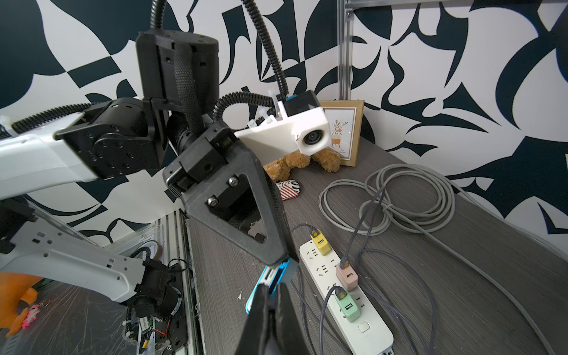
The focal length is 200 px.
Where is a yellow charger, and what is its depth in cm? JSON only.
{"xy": [320, 242], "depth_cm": 44.2}
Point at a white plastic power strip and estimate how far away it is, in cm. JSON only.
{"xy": [367, 334], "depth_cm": 35.3}
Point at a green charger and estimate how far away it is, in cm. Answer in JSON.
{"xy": [352, 312], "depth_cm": 34.0}
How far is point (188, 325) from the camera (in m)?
0.46
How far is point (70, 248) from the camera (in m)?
0.33
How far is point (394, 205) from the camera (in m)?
0.54
